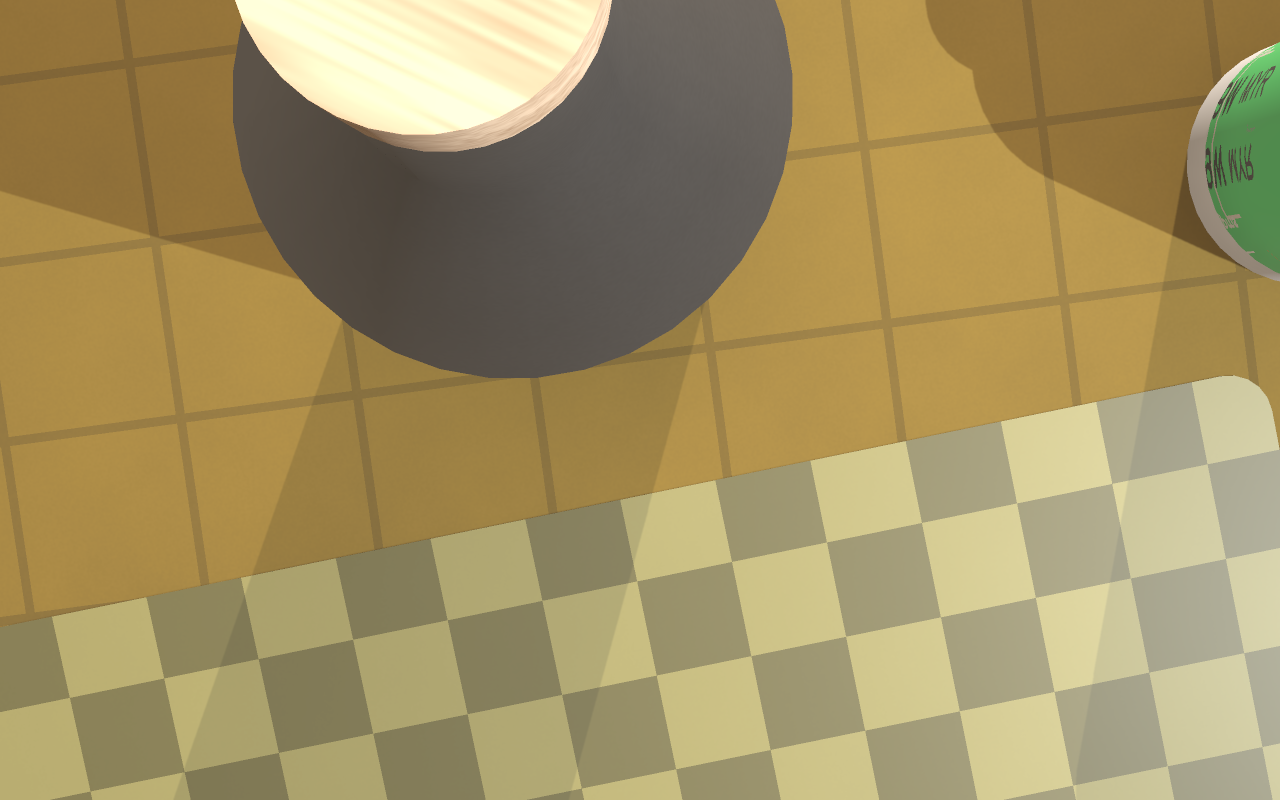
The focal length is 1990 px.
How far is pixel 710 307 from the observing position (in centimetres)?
45.7

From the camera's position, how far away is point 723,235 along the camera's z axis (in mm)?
261

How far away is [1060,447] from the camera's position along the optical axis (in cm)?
45.8

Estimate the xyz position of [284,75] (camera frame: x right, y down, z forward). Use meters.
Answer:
(-0.028, -0.025, 0.155)

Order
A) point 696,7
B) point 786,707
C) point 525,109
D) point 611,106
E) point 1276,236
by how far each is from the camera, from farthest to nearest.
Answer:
point 786,707 > point 1276,236 > point 696,7 > point 611,106 > point 525,109

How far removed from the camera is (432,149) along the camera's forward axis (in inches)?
6.70

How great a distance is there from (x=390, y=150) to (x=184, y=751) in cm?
30.0

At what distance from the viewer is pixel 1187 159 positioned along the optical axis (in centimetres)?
45.5

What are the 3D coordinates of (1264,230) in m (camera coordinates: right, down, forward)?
(0.131, -0.035, 0.417)

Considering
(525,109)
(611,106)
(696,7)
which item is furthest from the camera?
(696,7)

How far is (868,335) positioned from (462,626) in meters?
0.115

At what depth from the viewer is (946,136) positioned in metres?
0.455

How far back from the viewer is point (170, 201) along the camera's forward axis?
456mm

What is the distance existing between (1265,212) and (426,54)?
29.3 centimetres

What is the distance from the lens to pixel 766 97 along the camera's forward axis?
0.260m

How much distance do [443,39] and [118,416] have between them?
322 millimetres

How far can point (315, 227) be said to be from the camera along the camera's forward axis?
25.2 cm

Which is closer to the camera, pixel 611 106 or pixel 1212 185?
pixel 611 106

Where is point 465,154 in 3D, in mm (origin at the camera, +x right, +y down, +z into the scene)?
(-16, -22, 182)

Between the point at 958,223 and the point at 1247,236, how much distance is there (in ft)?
0.209

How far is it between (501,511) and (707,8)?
23.1cm

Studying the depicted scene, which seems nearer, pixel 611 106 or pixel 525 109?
pixel 525 109

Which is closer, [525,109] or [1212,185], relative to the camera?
[525,109]
